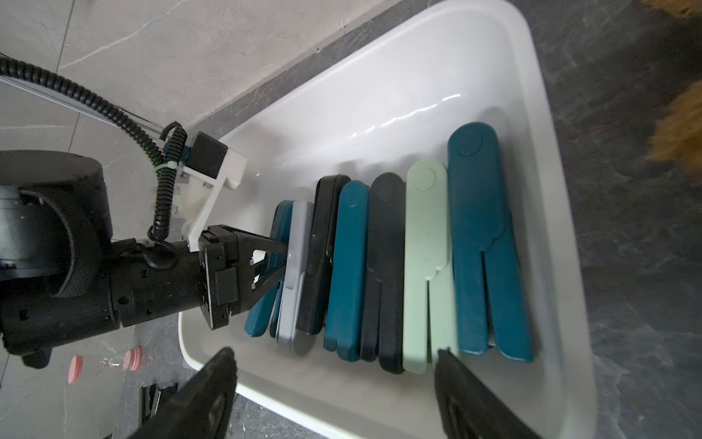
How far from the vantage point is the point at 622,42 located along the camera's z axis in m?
0.154

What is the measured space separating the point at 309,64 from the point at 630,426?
1.366ft

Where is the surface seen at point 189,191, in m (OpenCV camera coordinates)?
(-0.126, -0.023, 0.210)

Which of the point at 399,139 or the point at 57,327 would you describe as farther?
the point at 399,139

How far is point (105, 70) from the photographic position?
480mm

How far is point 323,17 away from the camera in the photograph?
0.322m

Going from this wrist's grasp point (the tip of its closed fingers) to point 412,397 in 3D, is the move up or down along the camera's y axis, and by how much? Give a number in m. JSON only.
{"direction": "down", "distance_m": 0.058}

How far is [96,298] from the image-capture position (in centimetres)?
16.5

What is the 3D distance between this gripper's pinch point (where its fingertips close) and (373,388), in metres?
0.107

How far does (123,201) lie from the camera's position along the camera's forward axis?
625mm

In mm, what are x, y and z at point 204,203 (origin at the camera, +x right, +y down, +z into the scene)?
(-115, -13, 212)

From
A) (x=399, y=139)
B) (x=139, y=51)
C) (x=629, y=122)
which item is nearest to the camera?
(x=629, y=122)

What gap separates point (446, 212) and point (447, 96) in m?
0.095

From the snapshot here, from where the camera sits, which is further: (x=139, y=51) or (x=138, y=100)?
(x=138, y=100)

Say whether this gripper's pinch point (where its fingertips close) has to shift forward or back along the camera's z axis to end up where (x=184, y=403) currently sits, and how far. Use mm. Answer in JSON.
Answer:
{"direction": "back", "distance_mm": 28}

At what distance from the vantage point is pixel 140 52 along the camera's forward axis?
16.86 inches

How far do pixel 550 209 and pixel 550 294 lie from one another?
33 mm

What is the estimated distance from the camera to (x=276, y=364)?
23.2 centimetres

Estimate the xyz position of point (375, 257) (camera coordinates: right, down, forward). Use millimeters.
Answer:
(29, 27, 193)

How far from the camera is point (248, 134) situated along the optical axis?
28.2 cm

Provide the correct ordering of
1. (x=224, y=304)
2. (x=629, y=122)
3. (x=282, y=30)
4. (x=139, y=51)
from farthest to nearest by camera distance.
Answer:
(x=139, y=51) → (x=282, y=30) → (x=224, y=304) → (x=629, y=122)

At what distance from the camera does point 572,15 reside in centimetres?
17.2

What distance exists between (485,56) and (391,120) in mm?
89

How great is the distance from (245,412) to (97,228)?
9.94 inches

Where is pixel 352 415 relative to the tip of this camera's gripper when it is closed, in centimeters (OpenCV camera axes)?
(0.8, 6.1, 5.6)

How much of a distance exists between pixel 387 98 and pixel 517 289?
0.166 m

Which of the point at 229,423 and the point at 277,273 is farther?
the point at 229,423
